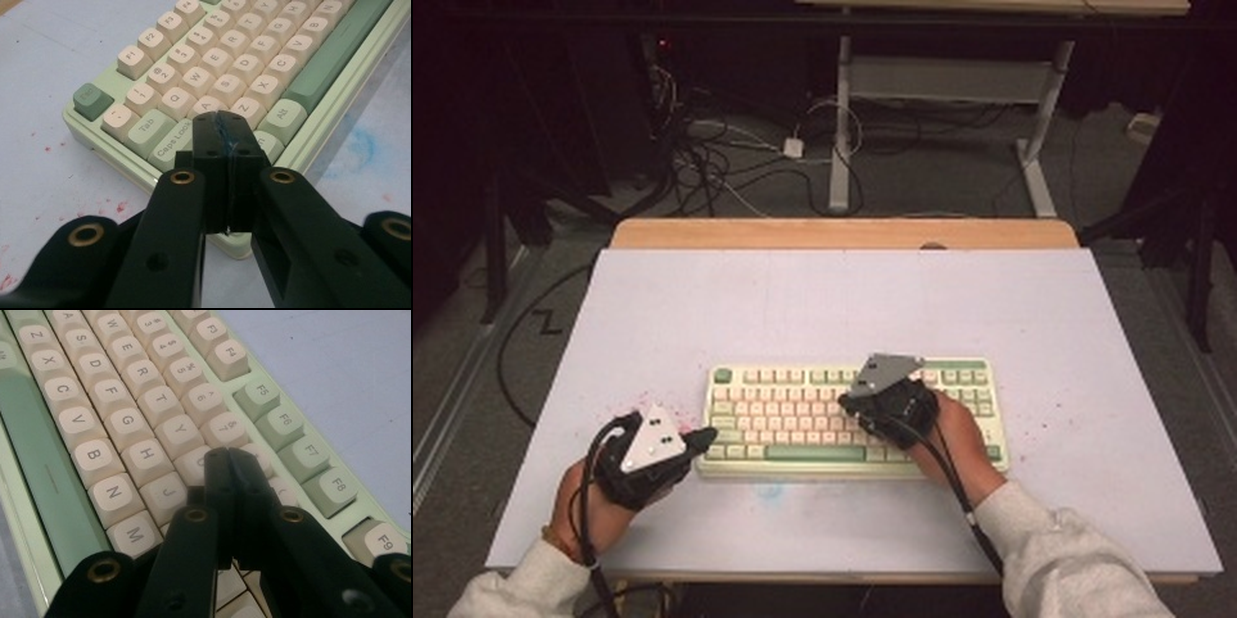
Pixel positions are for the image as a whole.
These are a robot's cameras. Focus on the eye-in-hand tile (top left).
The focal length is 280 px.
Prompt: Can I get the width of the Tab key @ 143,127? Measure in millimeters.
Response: 16 millimeters.

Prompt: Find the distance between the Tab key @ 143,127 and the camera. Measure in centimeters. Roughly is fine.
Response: 15 centimeters.

